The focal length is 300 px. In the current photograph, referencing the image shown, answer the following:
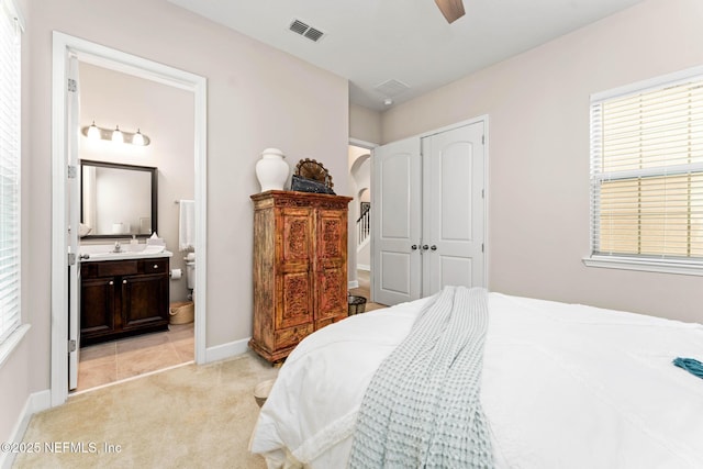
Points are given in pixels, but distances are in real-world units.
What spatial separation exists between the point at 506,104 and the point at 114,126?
4.42m

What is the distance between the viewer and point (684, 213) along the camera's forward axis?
7.39ft

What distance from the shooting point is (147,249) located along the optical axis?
11.5ft

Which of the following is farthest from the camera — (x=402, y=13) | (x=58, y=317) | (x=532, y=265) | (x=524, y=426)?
(x=532, y=265)

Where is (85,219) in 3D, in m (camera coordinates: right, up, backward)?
(-2.94, 0.17, -3.33)

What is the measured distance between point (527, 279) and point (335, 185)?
2249 mm

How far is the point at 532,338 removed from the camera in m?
1.16

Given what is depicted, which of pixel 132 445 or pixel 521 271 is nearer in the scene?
pixel 132 445

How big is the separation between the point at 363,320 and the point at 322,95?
9.11 feet

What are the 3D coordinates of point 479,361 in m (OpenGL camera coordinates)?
(0.40, -0.40, -0.95)

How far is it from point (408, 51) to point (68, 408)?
154 inches

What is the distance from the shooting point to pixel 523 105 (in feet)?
9.96

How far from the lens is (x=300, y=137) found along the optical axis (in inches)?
125

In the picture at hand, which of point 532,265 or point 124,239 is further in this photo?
point 124,239

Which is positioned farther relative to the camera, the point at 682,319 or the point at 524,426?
the point at 682,319

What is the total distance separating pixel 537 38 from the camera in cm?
280

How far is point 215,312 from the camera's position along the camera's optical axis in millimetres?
2613

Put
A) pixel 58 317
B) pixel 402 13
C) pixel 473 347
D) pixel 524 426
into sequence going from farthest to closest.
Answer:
pixel 402 13 → pixel 58 317 → pixel 473 347 → pixel 524 426

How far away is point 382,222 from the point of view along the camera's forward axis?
14.3 ft

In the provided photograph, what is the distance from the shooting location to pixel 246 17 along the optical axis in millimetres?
2537

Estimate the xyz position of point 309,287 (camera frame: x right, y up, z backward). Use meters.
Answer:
(-0.37, -0.47, -2.67)

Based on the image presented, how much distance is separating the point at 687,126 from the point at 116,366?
15.7 ft

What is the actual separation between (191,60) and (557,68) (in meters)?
3.26
